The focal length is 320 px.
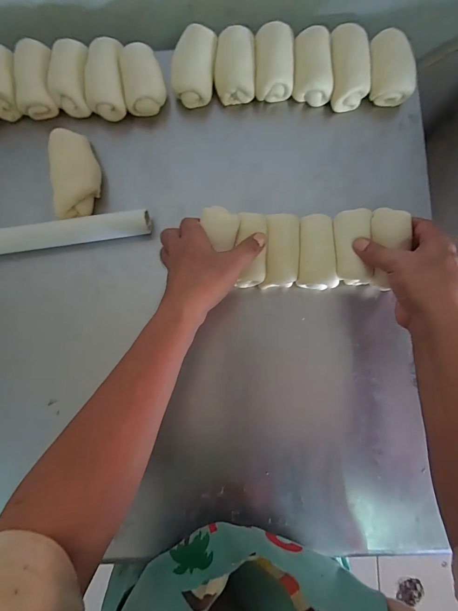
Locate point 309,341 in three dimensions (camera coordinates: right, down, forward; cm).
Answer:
(11.0, 4.9, 43.6)

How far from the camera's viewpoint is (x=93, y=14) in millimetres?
460

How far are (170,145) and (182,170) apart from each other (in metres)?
0.043

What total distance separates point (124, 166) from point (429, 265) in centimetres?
40.3

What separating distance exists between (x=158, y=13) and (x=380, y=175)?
1.331ft

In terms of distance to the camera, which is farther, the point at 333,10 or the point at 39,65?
the point at 333,10

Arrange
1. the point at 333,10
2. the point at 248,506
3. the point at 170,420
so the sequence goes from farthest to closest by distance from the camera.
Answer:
the point at 333,10, the point at 170,420, the point at 248,506

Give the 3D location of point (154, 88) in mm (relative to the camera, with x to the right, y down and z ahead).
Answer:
(-100, -290, 426)

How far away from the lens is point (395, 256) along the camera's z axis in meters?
0.323

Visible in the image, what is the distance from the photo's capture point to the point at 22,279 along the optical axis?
0.463m

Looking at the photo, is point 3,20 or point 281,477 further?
point 3,20

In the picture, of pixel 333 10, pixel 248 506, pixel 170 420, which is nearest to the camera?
pixel 248 506

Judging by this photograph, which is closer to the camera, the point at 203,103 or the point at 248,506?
the point at 248,506

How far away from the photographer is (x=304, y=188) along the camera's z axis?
0.441 m

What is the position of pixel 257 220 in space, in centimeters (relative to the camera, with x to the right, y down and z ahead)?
(3.5, -10.4, 38.7)

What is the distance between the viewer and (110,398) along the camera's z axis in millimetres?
263

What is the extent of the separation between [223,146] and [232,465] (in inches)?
17.09

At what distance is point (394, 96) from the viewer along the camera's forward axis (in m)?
0.423

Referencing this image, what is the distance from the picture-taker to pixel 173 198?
1.470 ft

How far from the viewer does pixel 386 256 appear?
329 millimetres

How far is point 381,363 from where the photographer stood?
417 mm

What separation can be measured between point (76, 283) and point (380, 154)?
45.8cm

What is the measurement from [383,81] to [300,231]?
0.230 metres
